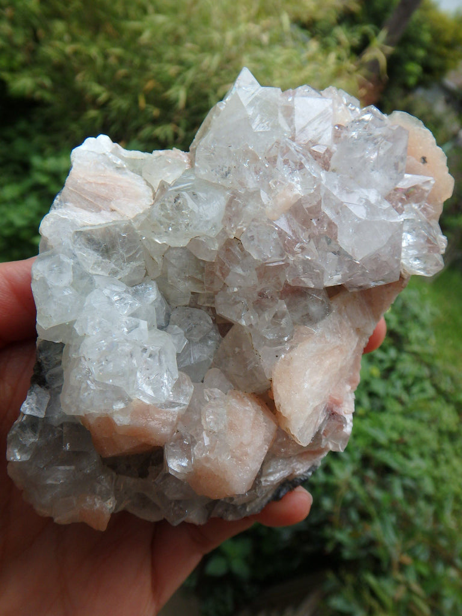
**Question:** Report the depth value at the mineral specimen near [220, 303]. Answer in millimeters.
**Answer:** 153 millimeters.

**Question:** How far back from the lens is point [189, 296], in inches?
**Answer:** 6.2 inches.

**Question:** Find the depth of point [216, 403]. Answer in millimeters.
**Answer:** 147 millimeters.

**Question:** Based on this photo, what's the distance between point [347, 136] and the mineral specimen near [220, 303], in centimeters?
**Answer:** 4.8 centimeters.

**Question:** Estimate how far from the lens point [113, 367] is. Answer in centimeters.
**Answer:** 13.6 centimeters.

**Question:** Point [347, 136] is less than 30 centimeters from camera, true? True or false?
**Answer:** True.

